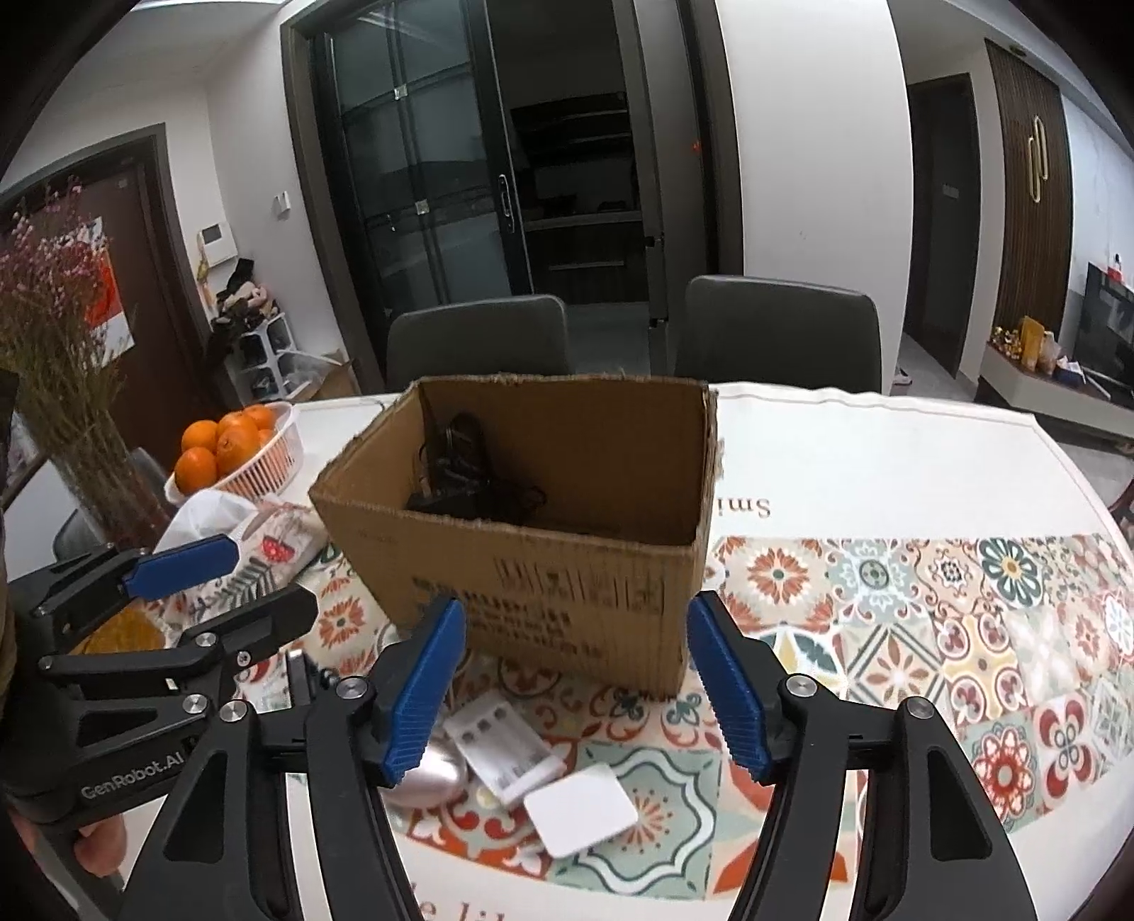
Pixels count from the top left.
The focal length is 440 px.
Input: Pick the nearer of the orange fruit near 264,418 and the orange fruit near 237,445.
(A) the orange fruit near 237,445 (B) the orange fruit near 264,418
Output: (A)
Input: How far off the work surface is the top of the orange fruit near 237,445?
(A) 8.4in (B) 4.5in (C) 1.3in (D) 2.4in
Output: (B)
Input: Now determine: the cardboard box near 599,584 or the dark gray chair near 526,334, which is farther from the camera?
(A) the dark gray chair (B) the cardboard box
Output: (A)
